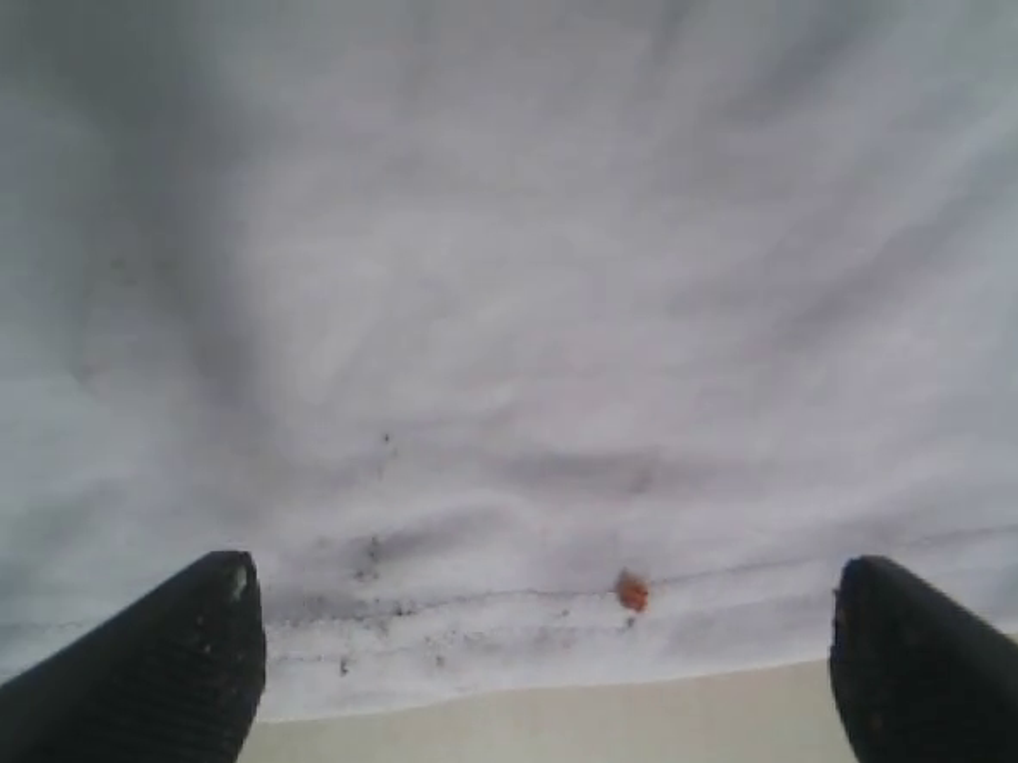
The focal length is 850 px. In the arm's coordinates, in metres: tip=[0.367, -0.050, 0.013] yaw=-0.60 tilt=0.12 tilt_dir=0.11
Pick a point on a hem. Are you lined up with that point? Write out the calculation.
Hem: at (483, 638)
Where the gripper would land: (527, 509)
Gap right in the image: about -0.007 m
Gap up in the image: about -0.024 m
Image right, in the arm's axes = (cos(yaw), sin(yaw)) = (cos(-0.60), sin(-0.60)) = (0.825, -0.565)
Image up, in the arm's axes = (-sin(yaw), cos(yaw)) = (0.565, 0.825)
Move = gap right * image right + gap up * image up = -0.007 * (0.825, -0.565) + (-0.024) * (0.565, 0.825) = (-0.019, -0.016) m
Goal = tip + move = (0.367, -0.050) + (-0.019, -0.016) = (0.348, -0.066) m
Distance to move = sqrt((-0.019)^2 + (-0.016)^2) = 0.025 m
Lined up (within 0.02 m)? 0.025 >= 0.02, so no
